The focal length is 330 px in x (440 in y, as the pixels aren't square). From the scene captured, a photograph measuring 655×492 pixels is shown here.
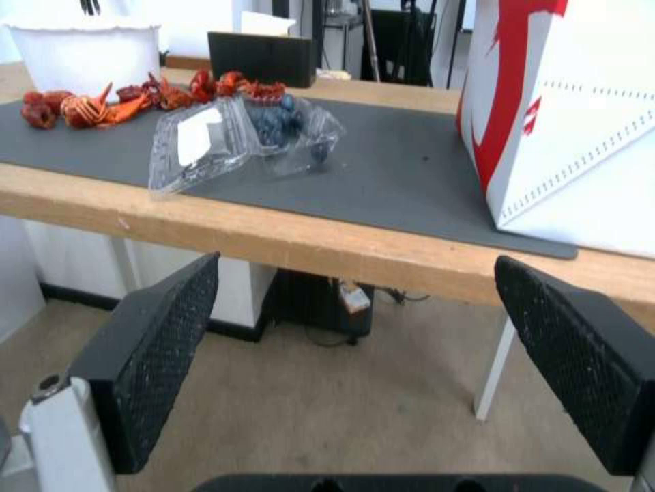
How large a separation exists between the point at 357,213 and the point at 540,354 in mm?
226

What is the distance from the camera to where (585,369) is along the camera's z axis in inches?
3.05

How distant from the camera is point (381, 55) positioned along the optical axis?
2.568m

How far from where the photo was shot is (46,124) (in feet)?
1.472

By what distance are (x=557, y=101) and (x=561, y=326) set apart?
22.2cm

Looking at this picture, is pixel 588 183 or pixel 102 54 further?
pixel 102 54

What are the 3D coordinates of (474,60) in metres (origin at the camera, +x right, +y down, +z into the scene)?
(0.168, -0.161, 0.377)

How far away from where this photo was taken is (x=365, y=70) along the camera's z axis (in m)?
2.662

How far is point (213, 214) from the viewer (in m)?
0.306

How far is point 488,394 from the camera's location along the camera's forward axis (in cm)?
106.7

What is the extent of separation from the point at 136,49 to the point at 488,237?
579 millimetres

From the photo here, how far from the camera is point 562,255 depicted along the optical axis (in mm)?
272

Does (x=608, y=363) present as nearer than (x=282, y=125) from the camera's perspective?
Yes

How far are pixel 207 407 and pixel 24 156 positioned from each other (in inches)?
33.56

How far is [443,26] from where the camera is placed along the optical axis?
8.332ft

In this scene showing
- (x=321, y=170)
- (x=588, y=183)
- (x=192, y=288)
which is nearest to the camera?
(x=192, y=288)

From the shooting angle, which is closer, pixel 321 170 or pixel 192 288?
pixel 192 288

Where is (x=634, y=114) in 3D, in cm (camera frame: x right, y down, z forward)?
(22.6, -7.4, 24.2)

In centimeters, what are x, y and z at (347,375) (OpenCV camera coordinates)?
(7.2, 34.8, 120.8)

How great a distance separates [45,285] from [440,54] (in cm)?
274.6

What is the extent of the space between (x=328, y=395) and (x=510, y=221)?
0.956 m

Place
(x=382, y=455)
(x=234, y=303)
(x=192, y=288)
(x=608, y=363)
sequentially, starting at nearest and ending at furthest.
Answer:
1. (x=608, y=363)
2. (x=192, y=288)
3. (x=382, y=455)
4. (x=234, y=303)

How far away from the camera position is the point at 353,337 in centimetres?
130.2
